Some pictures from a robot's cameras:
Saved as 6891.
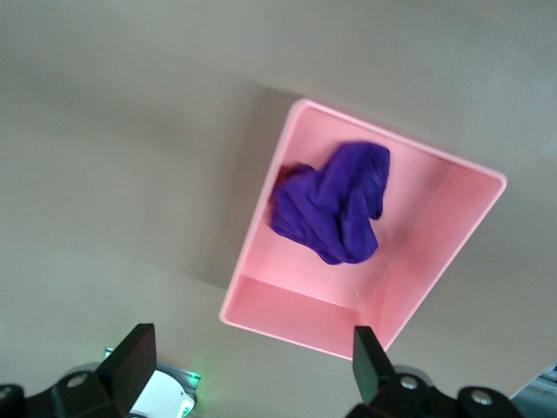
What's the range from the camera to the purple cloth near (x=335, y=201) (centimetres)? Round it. About 45 cm
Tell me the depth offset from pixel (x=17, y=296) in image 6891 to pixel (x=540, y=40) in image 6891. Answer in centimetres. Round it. About -23 cm
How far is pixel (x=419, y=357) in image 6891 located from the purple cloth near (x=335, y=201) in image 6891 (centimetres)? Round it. About 38 cm
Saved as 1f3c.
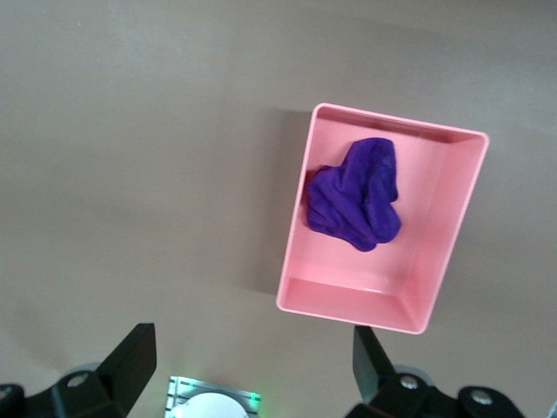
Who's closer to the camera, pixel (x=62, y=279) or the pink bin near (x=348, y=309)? The pink bin near (x=348, y=309)
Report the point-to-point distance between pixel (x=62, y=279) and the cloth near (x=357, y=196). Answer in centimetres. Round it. About 59 cm
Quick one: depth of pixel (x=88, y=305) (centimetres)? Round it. About 67 cm
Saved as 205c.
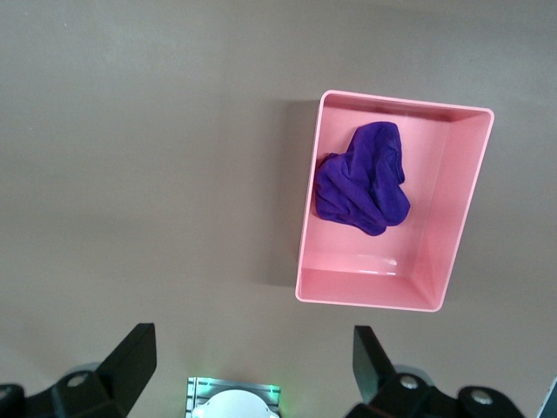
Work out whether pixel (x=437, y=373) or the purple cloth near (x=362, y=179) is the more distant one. Pixel (x=437, y=373)
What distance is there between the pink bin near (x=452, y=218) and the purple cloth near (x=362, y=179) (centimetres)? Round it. About 15 cm
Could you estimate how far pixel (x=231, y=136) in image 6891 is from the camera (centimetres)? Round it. About 45 cm
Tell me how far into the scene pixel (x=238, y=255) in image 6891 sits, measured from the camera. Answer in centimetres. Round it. About 54 cm
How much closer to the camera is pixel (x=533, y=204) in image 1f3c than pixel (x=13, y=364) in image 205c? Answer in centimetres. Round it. 12 cm
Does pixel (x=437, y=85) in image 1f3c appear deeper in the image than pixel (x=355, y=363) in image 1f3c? Yes
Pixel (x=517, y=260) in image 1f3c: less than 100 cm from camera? Yes
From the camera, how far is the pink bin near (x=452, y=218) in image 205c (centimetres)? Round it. About 53 cm
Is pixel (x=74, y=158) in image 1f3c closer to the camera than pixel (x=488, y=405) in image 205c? No
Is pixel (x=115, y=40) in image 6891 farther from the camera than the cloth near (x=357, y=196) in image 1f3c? No
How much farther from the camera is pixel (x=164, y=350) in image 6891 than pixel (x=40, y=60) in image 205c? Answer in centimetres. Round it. 14 cm
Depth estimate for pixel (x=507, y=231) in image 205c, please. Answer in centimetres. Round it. About 61 cm
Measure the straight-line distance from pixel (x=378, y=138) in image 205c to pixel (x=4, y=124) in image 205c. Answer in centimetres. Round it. About 61 cm
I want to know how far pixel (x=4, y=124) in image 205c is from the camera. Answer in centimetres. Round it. About 55 cm
